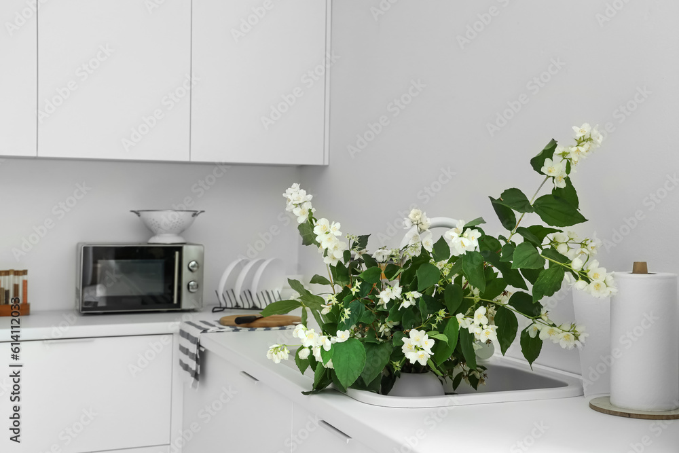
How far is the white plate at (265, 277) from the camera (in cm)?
261.3
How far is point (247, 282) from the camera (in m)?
2.596
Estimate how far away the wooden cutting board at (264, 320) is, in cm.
223.0
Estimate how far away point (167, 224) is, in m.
2.531
